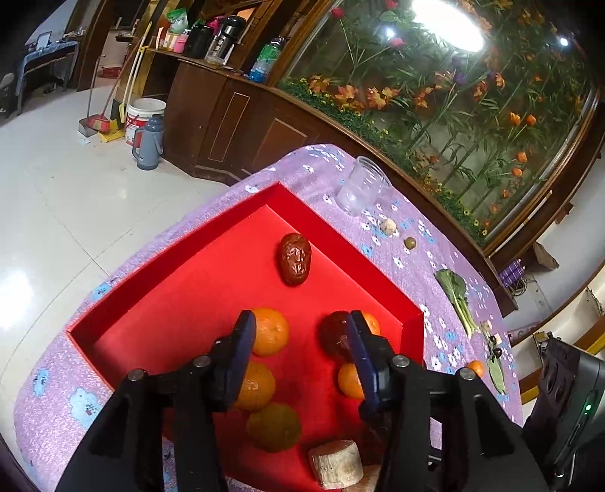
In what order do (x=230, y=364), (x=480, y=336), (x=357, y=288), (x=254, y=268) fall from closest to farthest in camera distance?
(x=230, y=364) < (x=254, y=268) < (x=357, y=288) < (x=480, y=336)

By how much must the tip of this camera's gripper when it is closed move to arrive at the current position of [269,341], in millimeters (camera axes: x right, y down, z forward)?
(-21, 20, 10)

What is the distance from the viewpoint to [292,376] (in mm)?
157

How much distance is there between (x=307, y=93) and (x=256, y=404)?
143.7cm

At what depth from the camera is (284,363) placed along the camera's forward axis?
6.33 inches

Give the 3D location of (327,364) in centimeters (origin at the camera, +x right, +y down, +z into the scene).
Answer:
(2.2, 9.2, 18.0)

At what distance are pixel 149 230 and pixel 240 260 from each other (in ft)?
3.607

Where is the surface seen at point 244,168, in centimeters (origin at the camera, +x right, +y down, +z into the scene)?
(-38.6, -58.1, 144.9)

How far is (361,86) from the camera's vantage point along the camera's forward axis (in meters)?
1.020

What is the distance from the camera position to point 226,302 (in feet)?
0.540

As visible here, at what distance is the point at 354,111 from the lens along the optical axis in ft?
3.708

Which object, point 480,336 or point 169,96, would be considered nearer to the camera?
point 480,336

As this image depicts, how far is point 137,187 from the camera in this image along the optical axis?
1106mm

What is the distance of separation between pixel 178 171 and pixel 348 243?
5.037 feet

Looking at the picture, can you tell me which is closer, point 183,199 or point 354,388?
point 354,388

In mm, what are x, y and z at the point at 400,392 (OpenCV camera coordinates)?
(33, 46, 64)

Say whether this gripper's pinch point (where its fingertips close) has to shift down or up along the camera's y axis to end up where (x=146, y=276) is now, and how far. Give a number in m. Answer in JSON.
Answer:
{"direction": "up", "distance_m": 0.022}

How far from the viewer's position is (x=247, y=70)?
1.049m

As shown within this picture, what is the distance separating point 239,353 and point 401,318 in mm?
243

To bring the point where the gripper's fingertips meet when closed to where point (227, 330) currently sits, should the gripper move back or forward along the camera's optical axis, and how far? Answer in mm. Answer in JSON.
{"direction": "forward", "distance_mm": 22}

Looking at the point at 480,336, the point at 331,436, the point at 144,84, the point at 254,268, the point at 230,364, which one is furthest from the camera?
the point at 144,84

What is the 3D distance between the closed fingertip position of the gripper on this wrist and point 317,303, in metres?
0.087

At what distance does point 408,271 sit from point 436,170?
46.47 inches

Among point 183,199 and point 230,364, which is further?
point 183,199

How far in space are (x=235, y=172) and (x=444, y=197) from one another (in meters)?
1.397

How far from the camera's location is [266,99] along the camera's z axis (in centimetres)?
113.9

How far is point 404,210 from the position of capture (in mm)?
602
